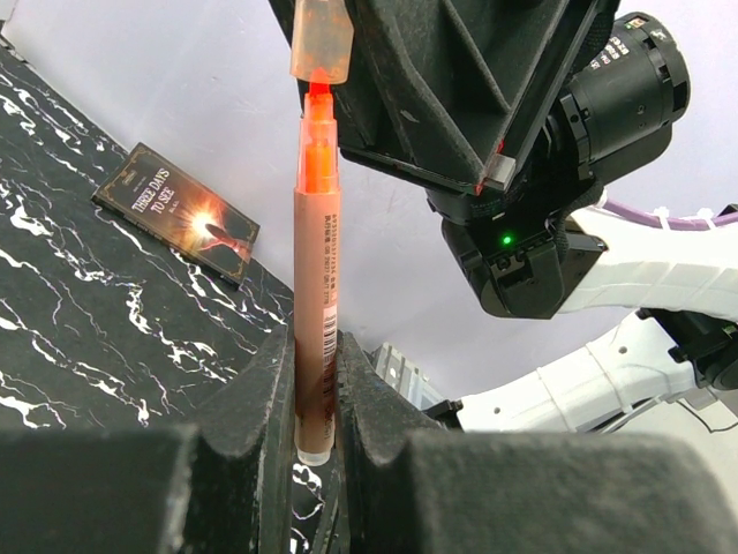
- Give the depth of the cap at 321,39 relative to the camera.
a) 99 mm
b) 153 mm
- a)
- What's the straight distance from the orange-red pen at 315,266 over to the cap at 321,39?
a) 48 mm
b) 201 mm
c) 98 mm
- a)
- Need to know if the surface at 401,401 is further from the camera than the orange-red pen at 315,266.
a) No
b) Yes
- a)
